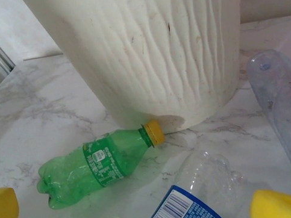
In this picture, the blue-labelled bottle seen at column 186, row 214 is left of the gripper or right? Relative to the gripper, the blue-labelled bottle seen at column 186, row 214 is on the right.
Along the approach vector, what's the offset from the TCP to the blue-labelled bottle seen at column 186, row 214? In the gripper's forward direction, the gap from the tips to the blue-labelled bottle seen at column 186, row 214 measures 6.9 cm.
